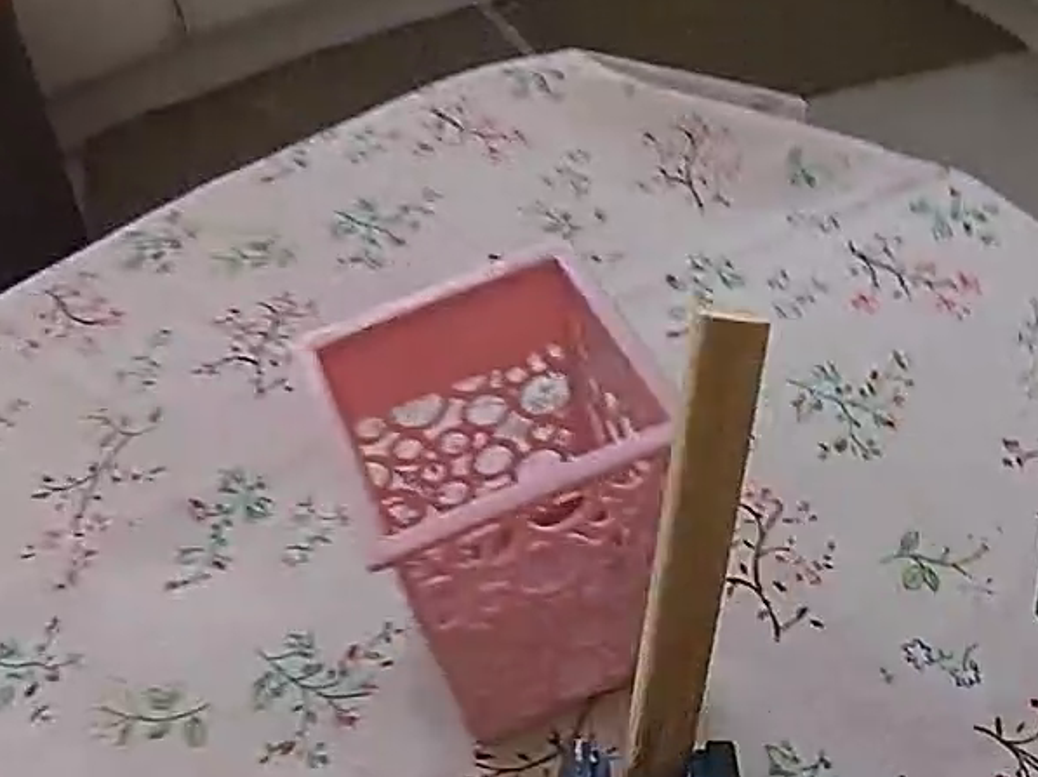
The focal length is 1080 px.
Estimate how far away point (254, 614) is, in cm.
32.9
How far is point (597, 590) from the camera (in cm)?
26.8
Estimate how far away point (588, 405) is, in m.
0.30
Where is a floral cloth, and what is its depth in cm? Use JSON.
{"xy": [82, 730], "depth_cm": 30.3}
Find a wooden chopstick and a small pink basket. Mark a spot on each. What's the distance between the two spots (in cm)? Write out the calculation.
Wooden chopstick: at (710, 449), depth ≈ 10.7 cm
Small pink basket: at (498, 409), depth ≈ 30.1 cm
Difference in the image plane ≈ 5.6 cm
Depth difference = 30.1 - 10.7 = 19.4 cm
Distance = √(difference in the image plane² + depth difference²) = √(5.6² + 19.4²) = 20.2 cm
